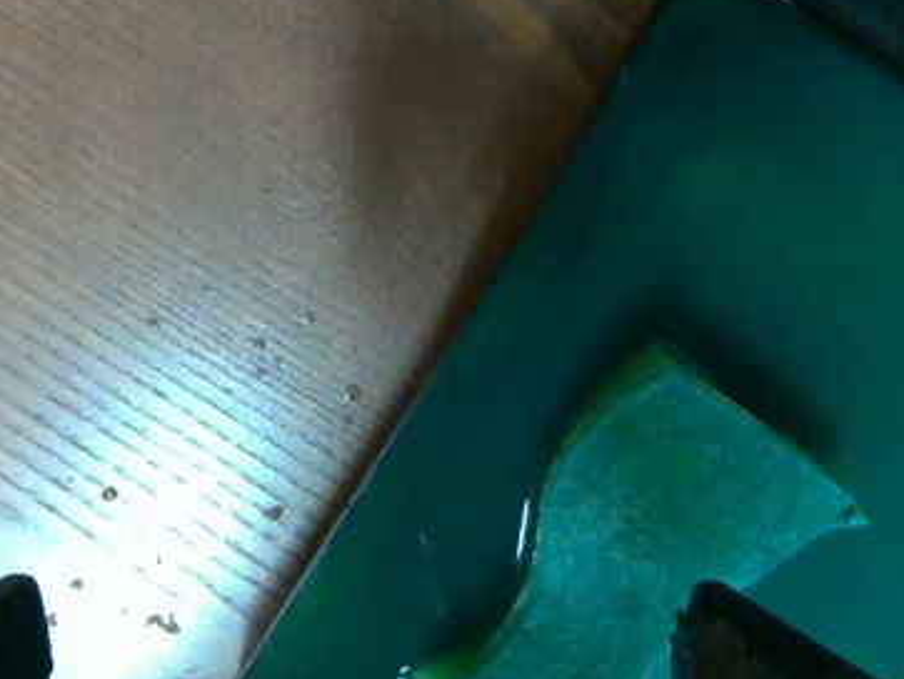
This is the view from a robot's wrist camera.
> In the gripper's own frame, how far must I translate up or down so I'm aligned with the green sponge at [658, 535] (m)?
You'd move 0.063 m down.
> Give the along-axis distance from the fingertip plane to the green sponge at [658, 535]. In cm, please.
9.0 cm along the approach axis.
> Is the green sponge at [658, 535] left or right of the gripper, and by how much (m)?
0.075 m right.
